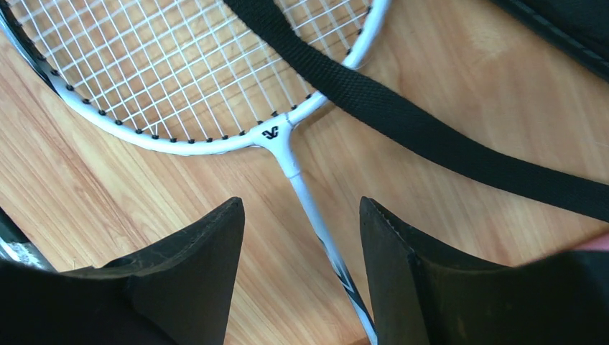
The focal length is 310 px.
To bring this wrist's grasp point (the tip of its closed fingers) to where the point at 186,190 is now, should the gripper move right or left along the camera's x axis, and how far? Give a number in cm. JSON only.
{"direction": "left", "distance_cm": 6.3}

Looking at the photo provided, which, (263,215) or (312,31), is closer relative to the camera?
(312,31)

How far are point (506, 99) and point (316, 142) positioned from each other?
0.101m

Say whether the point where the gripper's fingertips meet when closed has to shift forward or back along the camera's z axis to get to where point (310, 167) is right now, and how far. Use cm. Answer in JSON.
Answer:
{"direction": "forward", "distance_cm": 2.5}

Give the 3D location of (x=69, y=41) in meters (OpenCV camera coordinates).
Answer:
(-0.125, -0.070, 0.164)

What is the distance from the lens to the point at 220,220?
0.375 ft

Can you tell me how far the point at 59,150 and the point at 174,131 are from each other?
0.241 ft

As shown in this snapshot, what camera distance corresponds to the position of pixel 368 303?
0.194m

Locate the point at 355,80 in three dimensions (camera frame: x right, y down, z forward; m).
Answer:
(0.025, -0.042, 0.142)

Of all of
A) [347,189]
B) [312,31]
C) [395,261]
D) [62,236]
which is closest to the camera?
[395,261]

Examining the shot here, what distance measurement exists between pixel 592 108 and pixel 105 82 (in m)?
0.259

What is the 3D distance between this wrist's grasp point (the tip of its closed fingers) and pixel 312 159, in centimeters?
3.6

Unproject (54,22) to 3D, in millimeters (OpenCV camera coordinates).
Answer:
(-132, -79, 162)

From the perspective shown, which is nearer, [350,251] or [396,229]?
[396,229]

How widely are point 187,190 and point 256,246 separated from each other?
5.4 centimetres

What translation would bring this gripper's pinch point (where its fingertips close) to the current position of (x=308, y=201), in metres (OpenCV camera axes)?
(0.010, -0.002, 0.012)

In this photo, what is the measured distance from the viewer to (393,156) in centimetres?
17.0

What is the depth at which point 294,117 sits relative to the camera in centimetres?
15.2

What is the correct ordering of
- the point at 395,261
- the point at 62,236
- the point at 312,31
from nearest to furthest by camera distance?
the point at 395,261
the point at 312,31
the point at 62,236

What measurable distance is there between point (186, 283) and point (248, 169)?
4.14 inches

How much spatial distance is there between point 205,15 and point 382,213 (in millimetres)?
131

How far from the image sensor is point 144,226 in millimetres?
192

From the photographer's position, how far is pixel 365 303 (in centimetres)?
19.4

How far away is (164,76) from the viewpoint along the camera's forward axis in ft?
0.545

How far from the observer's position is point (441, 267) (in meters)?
0.067

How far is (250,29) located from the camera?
0.504 feet

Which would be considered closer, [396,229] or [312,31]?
[396,229]
